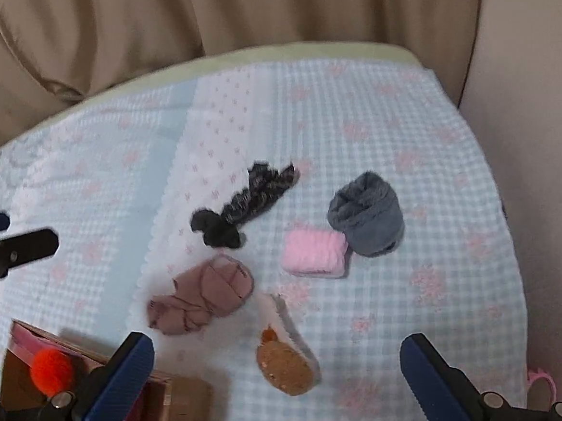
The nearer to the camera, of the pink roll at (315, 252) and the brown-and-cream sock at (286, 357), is the brown-and-cream sock.
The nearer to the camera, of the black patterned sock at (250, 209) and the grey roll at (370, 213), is the grey roll.
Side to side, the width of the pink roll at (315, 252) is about 71 mm.
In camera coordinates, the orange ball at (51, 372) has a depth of 294 mm.
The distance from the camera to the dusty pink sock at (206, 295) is 344 mm.
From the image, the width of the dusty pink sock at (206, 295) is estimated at 71 mm.
